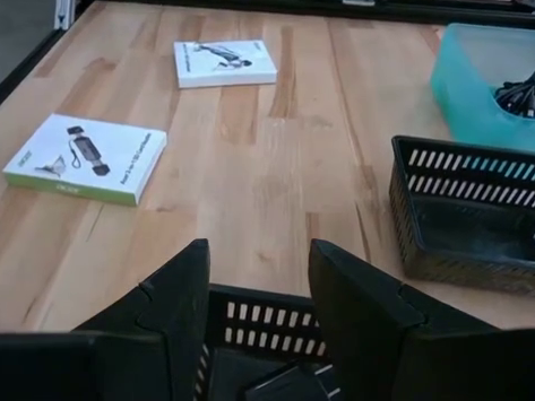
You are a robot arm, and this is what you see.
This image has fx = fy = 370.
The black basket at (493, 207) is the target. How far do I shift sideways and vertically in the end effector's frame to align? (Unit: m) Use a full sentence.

In the gripper's frame, pointing the fingers straight at the black basket at (493, 207) calls for a shift of 0.208m to the right and 0.061m down.

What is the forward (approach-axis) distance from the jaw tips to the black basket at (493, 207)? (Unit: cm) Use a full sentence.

Along where the gripper points, the separation between its tips and the black basket at (493, 207) is 19.1cm.

